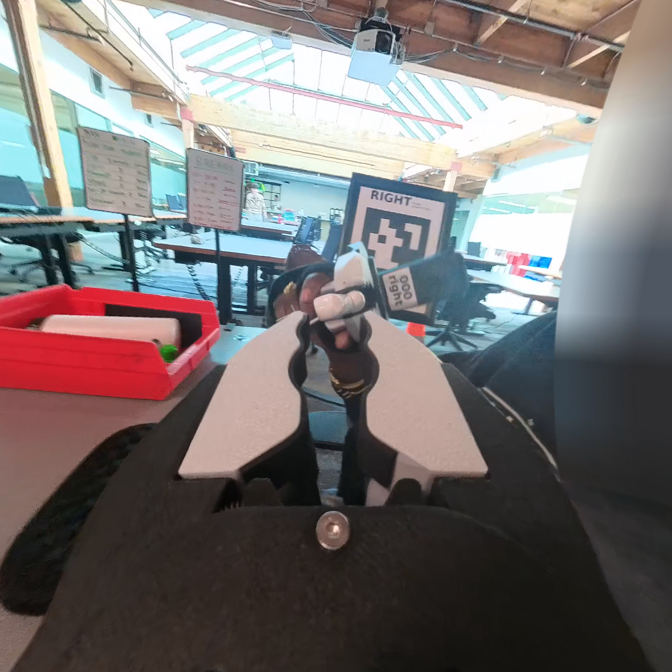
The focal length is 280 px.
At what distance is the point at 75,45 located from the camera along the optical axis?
434.2cm

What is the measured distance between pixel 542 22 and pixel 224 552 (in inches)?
180.13

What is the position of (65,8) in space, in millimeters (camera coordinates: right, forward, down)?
(-3593, 3751, -4361)

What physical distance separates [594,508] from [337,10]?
4668 millimetres

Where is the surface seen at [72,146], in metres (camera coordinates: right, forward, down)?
(-4.058, 4.338, -2.916)

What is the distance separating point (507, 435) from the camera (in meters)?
0.070

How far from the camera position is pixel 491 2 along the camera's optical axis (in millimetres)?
2921

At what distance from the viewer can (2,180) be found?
2.814m

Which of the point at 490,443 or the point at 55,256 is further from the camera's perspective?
the point at 55,256

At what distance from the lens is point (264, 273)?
3462mm

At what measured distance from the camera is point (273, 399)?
8.0 centimetres

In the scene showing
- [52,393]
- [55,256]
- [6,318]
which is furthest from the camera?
[55,256]

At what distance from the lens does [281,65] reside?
4.675 meters

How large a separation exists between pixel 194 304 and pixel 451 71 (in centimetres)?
458.9

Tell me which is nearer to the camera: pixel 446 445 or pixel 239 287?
pixel 446 445

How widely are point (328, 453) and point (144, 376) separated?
287mm

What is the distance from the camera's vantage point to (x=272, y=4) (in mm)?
2975
